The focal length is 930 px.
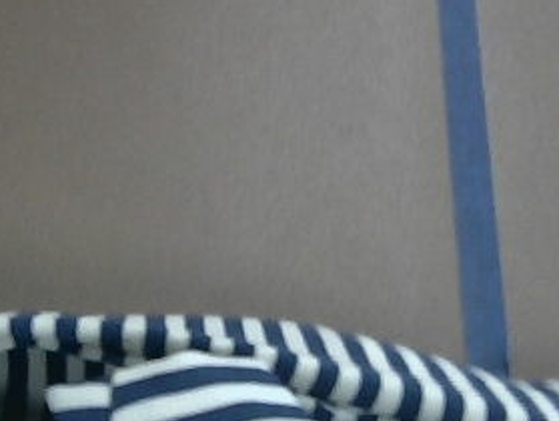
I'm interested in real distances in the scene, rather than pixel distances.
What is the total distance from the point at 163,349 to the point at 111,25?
85mm

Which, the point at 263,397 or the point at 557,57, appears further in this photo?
the point at 557,57

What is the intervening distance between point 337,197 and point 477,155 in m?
0.037

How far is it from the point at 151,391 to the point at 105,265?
0.045 m

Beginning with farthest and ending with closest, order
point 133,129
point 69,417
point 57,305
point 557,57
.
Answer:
point 557,57, point 133,129, point 57,305, point 69,417

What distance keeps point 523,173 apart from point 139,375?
0.369ft

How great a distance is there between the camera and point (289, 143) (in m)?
0.209

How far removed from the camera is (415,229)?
208 mm

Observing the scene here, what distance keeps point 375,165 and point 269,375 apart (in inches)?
2.86

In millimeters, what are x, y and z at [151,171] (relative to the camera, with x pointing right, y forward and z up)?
(-27, 198, 8)

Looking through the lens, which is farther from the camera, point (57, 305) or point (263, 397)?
point (57, 305)

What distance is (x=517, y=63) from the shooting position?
23.4 centimetres

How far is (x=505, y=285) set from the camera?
0.208m

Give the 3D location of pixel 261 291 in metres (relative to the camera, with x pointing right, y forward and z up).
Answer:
(-0.004, 0.192, -0.017)

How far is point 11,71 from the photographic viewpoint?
0.655ft

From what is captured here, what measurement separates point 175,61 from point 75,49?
22 millimetres

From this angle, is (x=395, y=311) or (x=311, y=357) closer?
(x=311, y=357)

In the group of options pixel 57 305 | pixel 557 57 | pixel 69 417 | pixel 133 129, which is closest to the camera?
pixel 69 417

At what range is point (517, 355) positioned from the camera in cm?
20.1

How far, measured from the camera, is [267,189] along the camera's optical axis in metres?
0.203

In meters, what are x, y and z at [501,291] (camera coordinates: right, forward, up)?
(0.049, 0.207, -0.018)

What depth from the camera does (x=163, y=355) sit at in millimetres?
159

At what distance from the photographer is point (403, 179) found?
0.697 feet
